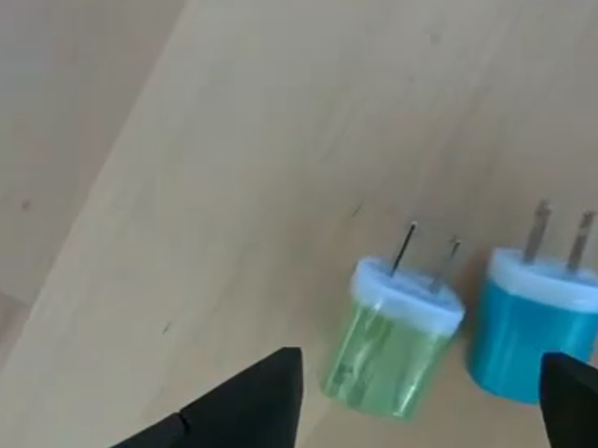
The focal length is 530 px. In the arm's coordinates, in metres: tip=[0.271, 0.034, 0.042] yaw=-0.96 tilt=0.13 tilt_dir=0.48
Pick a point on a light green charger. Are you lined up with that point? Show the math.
Light green charger: at (388, 344)
Where the gripper would land: (409, 336)
Error right in the picture ≈ -0.005 m
Error up in the picture ≈ -0.002 m
Picture right, in the arm's axes = (cos(yaw), sin(yaw)) = (cos(-0.96), sin(-0.96)) = (0.574, -0.819)
Picture up, in the arm's axes = (-sin(yaw), cos(yaw)) = (0.819, 0.574)
Move = error right × picture right + error up × picture up = -0.005 × (0.574, -0.819) + (-0.002) × (0.819, 0.574) = (-0.005, 0.003) m
New position = tip + move = (0.271, 0.034) + (-0.005, 0.003) = (0.266, 0.037) m
Length of the move = √((-0.005)² + 0.003²) = 0.006 m
Lined up (within 0.02 m)? 0.006 < 0.02, so yes
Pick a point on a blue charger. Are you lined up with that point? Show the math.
Blue charger: at (541, 328)
Where the gripper would land: (409, 336)
Error right in the picture ≈ 0.033 m
Error up in the picture ≈ 0.001 m
Picture right, in the arm's axes = (cos(yaw), sin(yaw)) = (cos(-0.96), sin(-0.96)) = (0.574, -0.819)
Picture up, in the arm's axes = (-sin(yaw), cos(yaw)) = (0.819, 0.574)
Move = error right × picture right + error up × picture up = 0.033 × (0.574, -0.819) + 0.001 × (0.819, 0.574) = (0.020, -0.026) m
New position = tip + move = (0.271, 0.034) + (0.020, -0.026) = (0.291, 0.008) m
Length of the move = √(0.020² + (-0.026)²) = 0.033 m
Lined up (within 0.02 m)? 0.033 ≥ 0.02, so no
